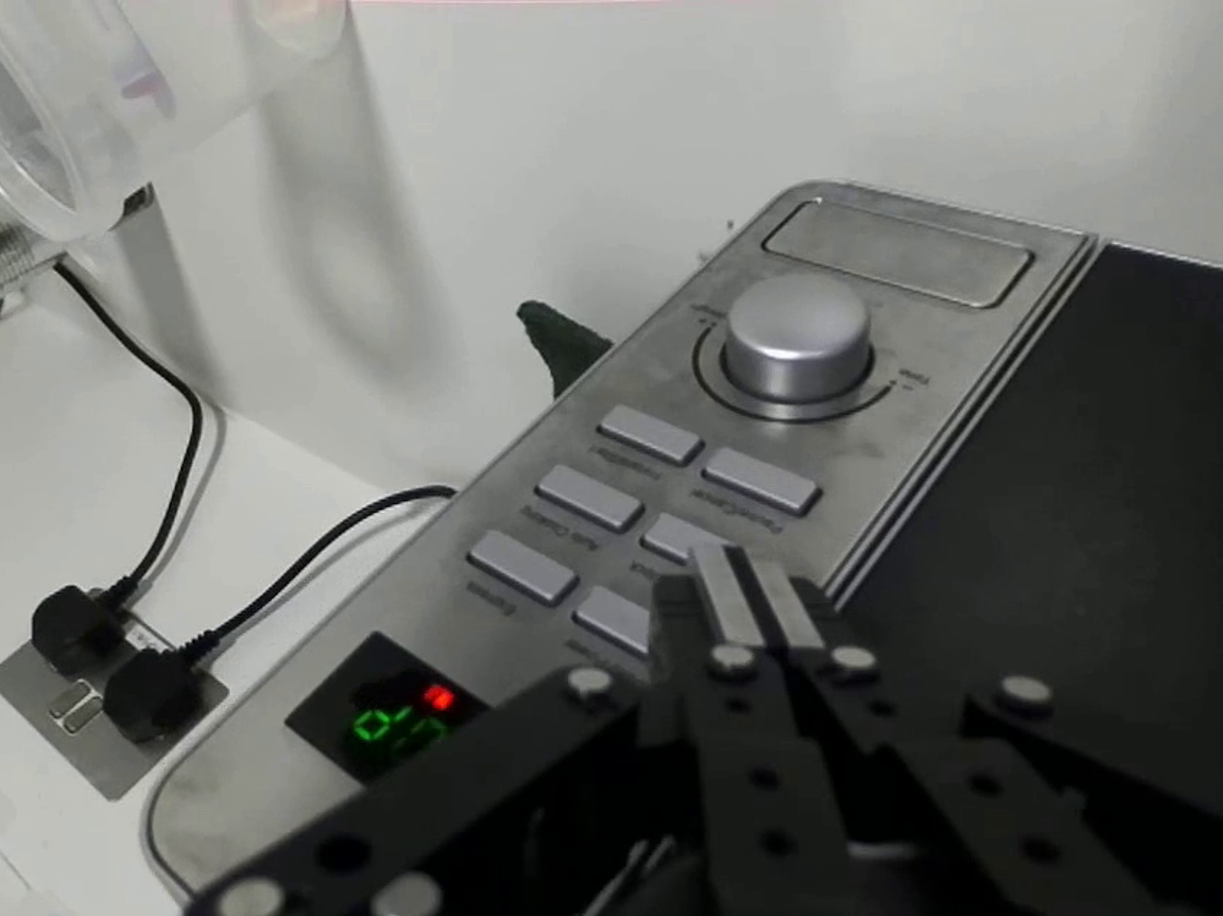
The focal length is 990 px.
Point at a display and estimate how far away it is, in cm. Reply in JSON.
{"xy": [378, 714], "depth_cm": 17.7}
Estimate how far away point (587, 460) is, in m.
0.21
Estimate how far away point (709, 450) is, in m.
0.21
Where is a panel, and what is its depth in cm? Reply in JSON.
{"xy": [892, 231], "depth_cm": 24.9}
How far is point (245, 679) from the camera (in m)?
0.58
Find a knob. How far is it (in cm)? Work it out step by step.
Pixel: (797, 341)
Edge pixels: (723, 338), (870, 338)
Span in the image = 870 - 723 = 147 px
Physical span ≈ 3.1 cm
Depth = focal length × physical span / span in the image = 990 × 3.1 / 147 = 20.9 cm
